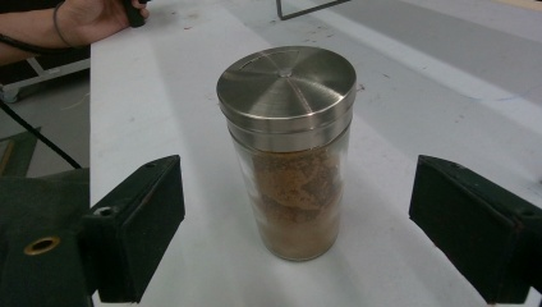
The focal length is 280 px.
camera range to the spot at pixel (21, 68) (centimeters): 162.6
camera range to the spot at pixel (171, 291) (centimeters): 15.0
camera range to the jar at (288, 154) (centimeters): 9.2
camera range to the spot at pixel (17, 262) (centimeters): 5.5
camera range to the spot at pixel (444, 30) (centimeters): 32.0
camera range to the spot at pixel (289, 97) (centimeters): 8.8
